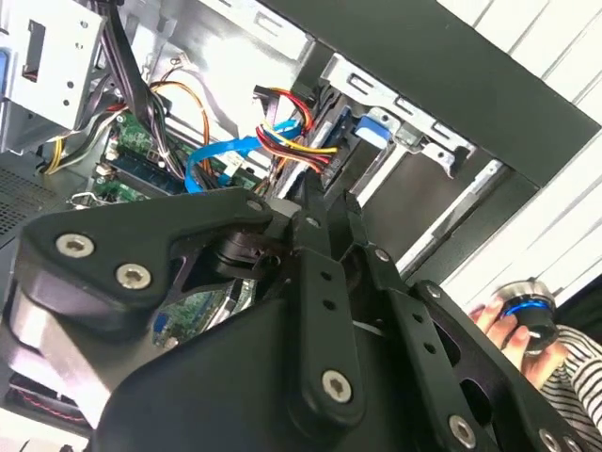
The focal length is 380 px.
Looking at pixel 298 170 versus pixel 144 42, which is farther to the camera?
pixel 144 42

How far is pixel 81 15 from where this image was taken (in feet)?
0.542

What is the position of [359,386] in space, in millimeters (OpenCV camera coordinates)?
(11, 28, 65)

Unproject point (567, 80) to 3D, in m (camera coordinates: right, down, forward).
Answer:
(0.234, -0.125, 0.322)

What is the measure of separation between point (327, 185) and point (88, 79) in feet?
0.439

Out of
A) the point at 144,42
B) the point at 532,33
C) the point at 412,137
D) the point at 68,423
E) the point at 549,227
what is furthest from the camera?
the point at 549,227

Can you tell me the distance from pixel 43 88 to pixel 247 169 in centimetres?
19.5

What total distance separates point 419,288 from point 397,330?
31mm

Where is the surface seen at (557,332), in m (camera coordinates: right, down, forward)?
(0.278, 0.117, 0.397)

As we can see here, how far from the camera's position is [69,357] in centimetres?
6.4

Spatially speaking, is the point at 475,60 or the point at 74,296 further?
the point at 475,60

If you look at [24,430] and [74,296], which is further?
[24,430]

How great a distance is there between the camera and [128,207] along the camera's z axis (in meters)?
0.083

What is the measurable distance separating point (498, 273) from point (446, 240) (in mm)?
274

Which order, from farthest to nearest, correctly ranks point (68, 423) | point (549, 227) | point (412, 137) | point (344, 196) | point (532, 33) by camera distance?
point (549, 227) > point (68, 423) > point (532, 33) > point (412, 137) > point (344, 196)

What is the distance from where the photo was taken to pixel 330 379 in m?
0.063

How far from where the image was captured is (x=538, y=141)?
170 mm

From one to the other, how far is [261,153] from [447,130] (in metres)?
0.212

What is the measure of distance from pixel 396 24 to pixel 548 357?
1.404 feet

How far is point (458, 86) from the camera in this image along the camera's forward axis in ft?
0.525

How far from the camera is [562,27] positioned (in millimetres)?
303

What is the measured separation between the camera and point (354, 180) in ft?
0.687

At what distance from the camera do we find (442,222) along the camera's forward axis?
0.664 feet
